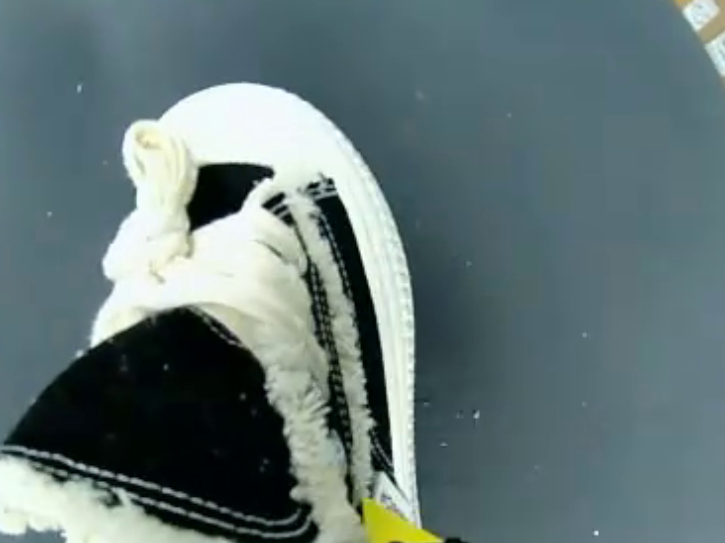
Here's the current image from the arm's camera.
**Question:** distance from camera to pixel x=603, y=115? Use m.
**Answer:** About 0.211 m.

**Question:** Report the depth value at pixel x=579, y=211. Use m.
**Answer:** About 0.203 m.

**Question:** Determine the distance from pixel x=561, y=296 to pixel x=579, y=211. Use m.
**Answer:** About 0.049 m.

